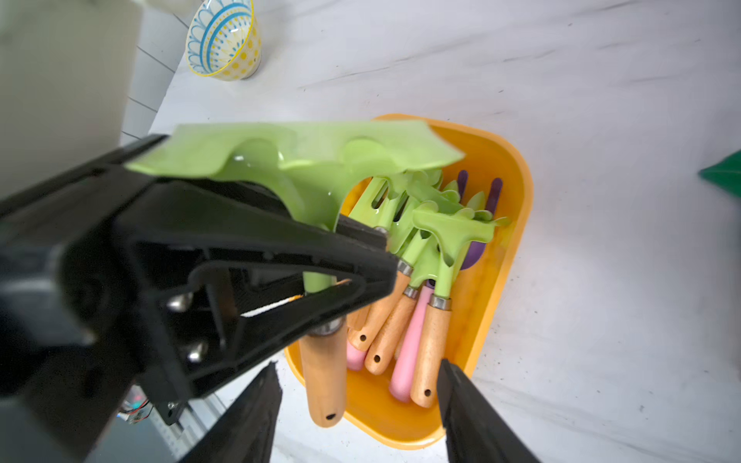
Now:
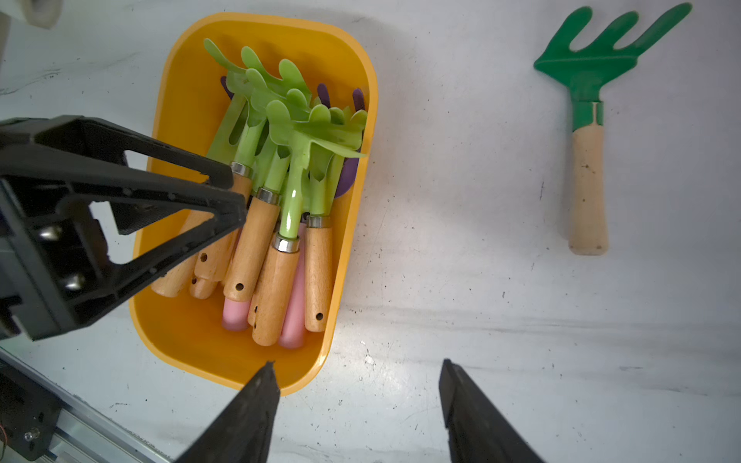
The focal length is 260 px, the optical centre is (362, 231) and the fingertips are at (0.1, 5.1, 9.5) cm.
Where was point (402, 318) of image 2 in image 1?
[514, 400]
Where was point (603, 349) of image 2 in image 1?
out of view
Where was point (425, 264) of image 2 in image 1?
[545, 351]
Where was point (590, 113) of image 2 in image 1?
out of view
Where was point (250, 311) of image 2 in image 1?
[367, 358]
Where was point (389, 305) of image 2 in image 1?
[501, 383]
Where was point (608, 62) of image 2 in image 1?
out of view
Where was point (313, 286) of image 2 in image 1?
[426, 362]
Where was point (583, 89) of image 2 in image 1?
out of view
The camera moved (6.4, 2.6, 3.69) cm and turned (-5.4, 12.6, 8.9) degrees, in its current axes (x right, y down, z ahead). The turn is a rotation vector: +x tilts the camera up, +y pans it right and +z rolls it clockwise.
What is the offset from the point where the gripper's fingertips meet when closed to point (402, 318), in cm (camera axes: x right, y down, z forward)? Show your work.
Match in image 1: (514, 400)
Lens distortion: small
With the camera's turn undone = (514, 400) rotated by (5.4, -12.6, -8.9) degrees = (458, 335)
Shift in x = 458 - 402 = 56 px
Pixels from centre = 458 - 362 = 96 px
Depth = (focal length * move right - pixels from centre * move ahead) / shift = (260 * 6.4 - 96 * 3.69) / 56 = (1664 - 354.24) / 56 = 1309.76 / 56 = 23.4 cm
Right of the camera ≈ 3.6 cm
Down from the camera ≈ 7.3 cm
Offset = (right, down, depth) - fingertips = (3.6, 7.3, 23.4) - (0.1, 5.1, 9.5) = (3.5, 2.2, 13.9) cm
Is that point where the fingertips would close? no
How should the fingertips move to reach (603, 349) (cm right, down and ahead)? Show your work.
Match in image 1: out of view, so can't triangulate
Depth ≈ 21.0 cm
Right of the camera ≈ 19.6 cm
Down from the camera ≈ 8.9 cm
Offset = (right, down, depth) - fingertips = (19.6, 8.9, 21.0) - (0.1, 5.1, 9.5) = (19.5, 3.8, 11.5) cm
Is that point where the fingertips would close? no
